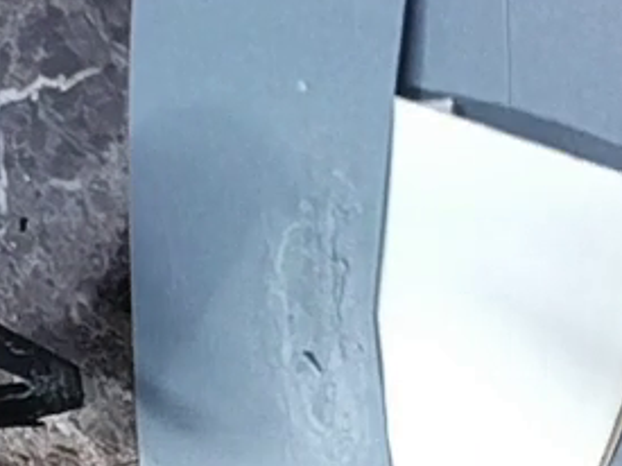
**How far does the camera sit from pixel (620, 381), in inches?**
5.1 inches

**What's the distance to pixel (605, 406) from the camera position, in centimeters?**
13.2 centimeters

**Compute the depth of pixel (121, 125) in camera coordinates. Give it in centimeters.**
21.7 centimeters

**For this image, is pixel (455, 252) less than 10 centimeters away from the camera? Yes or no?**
No

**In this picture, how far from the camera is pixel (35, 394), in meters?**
0.205 meters

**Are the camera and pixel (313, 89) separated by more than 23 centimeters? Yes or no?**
No

